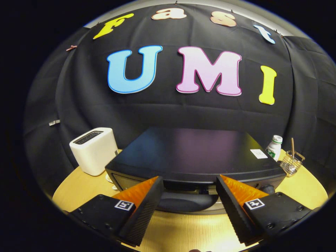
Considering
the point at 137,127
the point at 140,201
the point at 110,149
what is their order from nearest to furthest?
the point at 140,201 → the point at 110,149 → the point at 137,127

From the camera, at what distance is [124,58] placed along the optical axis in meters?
0.494

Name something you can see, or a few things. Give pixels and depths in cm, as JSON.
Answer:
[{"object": "black toaster oven", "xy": [191, 154], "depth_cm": 20.1}]

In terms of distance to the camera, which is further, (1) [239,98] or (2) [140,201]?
(1) [239,98]

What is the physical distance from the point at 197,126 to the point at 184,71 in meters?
0.333

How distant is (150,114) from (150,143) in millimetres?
356

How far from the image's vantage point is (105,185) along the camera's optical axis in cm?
32.4

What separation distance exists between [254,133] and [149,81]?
2.361 ft

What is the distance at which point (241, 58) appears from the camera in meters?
0.449

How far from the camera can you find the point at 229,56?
0.455 meters

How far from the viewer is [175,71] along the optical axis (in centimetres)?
51.1

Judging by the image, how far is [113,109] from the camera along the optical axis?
58.5 centimetres

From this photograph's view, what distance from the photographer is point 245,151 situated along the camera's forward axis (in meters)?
0.187

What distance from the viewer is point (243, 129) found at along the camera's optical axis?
0.577 m

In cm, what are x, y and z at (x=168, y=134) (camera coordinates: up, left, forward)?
(-2.4, -0.2, 29.7)

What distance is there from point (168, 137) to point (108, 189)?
0.315m

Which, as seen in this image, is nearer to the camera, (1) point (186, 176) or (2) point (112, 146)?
(1) point (186, 176)

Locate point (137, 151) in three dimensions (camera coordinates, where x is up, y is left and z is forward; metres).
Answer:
(-0.056, 0.062, 0.219)
